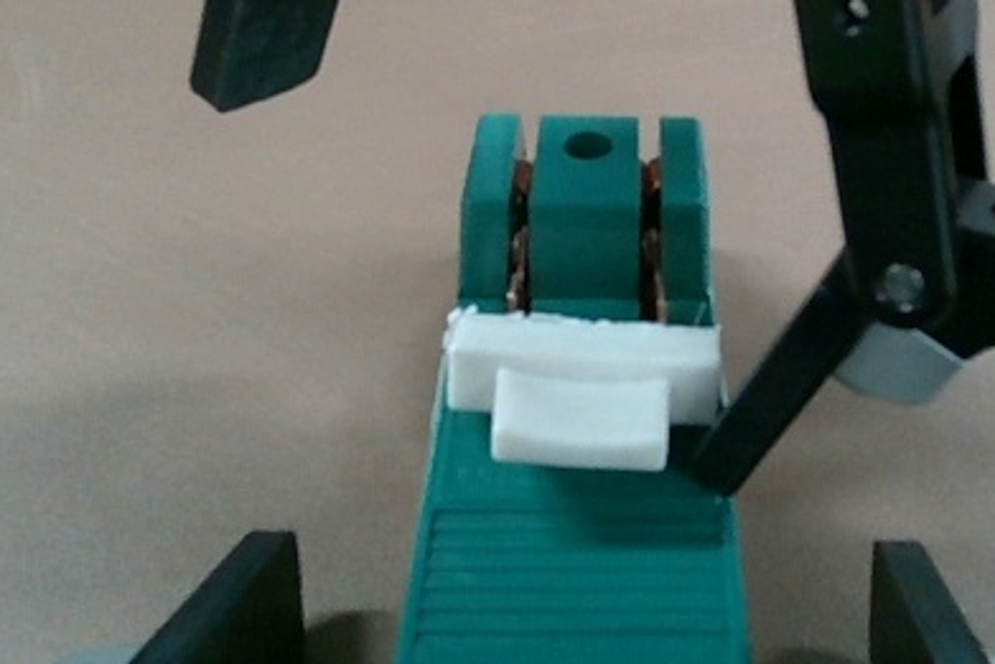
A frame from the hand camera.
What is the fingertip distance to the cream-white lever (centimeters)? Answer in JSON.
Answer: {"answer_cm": 5.3}
